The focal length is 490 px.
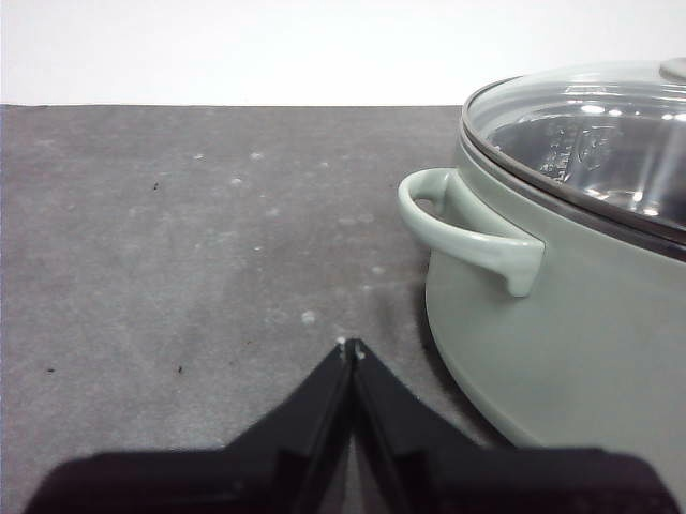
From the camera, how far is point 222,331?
31.2cm

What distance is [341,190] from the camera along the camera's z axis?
490 mm

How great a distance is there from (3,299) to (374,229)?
27.9 centimetres

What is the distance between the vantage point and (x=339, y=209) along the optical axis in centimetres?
45.4

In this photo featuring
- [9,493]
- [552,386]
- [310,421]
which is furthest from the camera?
[9,493]

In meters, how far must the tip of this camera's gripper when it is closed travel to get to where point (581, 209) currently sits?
0.096

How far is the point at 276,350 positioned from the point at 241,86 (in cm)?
52.2

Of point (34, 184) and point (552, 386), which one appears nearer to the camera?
point (552, 386)

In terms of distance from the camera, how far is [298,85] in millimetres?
715

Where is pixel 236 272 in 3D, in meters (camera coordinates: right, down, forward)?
(-0.087, 0.011, 0.368)

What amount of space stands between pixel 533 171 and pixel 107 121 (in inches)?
24.37

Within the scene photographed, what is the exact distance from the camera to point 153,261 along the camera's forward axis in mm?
376

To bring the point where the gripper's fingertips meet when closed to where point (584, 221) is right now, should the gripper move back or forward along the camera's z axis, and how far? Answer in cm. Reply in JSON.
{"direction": "forward", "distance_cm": 3.3}

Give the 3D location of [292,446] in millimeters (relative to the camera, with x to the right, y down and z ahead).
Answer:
(-10, 31, 79)

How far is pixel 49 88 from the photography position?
683 mm

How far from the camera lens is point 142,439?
24.5 cm

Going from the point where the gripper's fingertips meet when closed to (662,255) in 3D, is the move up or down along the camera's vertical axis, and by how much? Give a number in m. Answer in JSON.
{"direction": "up", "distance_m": 0.028}

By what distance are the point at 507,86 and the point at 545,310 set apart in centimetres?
15.8

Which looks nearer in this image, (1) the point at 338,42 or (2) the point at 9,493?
(2) the point at 9,493

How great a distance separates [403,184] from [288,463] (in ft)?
0.548

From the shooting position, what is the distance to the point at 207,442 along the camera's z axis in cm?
24.5

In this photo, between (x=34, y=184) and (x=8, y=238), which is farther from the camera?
(x=34, y=184)

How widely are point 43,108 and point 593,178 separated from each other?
71.2 centimetres

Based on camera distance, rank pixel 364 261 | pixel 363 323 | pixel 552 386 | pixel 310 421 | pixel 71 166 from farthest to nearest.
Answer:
pixel 71 166 → pixel 364 261 → pixel 363 323 → pixel 552 386 → pixel 310 421

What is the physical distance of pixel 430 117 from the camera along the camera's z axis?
68.8 centimetres

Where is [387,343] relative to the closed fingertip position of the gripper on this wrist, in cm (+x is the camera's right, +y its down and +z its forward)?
(2.3, 2.7, 17.4)

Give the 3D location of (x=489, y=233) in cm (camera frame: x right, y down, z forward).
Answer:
(5.6, -1.0, 19.6)
